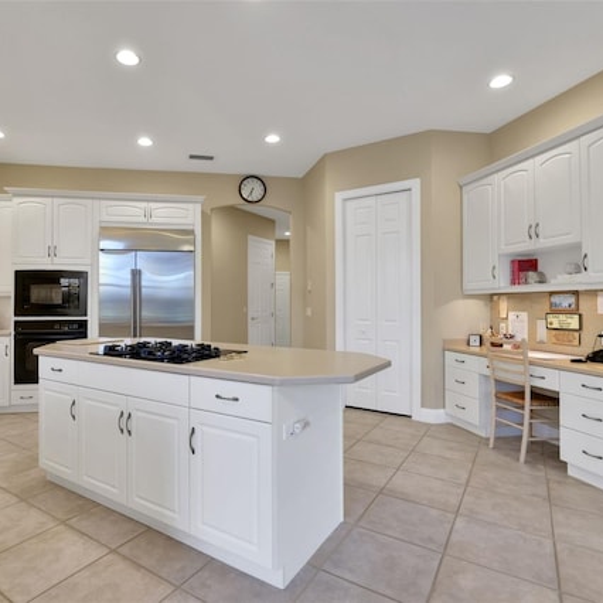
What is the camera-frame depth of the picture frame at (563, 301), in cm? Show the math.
Edge pixels: (548, 301), (578, 301)
Actual size parallel to the image plane ≈ 25.1 cm
Size in pixels = 578 − 548 = 30 px
Focal length ≈ 380 px
Distance from the camera = focal length × actual size / size in pixels = 380 × 25.1 / 30 = 317.9 cm
